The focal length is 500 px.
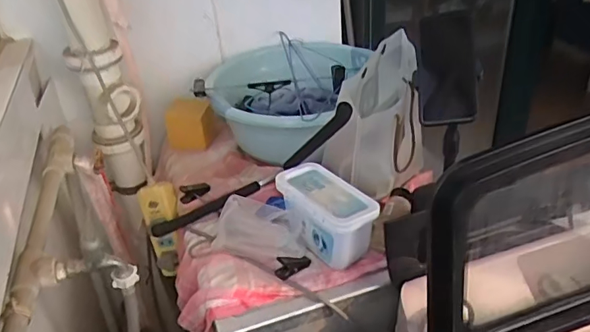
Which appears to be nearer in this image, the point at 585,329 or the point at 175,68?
the point at 585,329

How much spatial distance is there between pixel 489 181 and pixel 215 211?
0.488 meters

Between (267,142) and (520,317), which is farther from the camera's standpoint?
(267,142)

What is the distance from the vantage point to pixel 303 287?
0.718 meters

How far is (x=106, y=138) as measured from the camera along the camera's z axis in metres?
1.059

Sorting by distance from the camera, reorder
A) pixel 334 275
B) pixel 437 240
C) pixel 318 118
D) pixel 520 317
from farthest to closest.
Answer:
pixel 318 118 → pixel 334 275 → pixel 520 317 → pixel 437 240

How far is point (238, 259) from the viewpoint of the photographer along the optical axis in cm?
76.2

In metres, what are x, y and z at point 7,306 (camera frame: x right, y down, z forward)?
(-0.338, 0.165, 0.591)

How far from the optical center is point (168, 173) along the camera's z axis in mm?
1075

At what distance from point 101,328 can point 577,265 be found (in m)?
1.072

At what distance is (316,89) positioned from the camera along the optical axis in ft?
3.644

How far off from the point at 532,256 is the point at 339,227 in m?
0.298

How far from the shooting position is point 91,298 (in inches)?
46.51

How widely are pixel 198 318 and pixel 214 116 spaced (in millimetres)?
445

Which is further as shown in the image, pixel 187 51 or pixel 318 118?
pixel 187 51

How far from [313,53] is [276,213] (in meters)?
0.499

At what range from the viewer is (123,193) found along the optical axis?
1.128 metres

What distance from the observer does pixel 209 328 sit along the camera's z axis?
0.717m

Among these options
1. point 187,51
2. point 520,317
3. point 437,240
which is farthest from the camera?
point 187,51

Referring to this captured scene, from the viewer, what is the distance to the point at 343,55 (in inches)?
43.92

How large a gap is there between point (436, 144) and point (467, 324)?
1.446 ft

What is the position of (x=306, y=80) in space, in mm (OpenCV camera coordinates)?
(25, -184, 1077)

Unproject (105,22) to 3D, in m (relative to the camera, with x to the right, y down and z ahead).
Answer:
(-0.365, -0.276, 0.969)
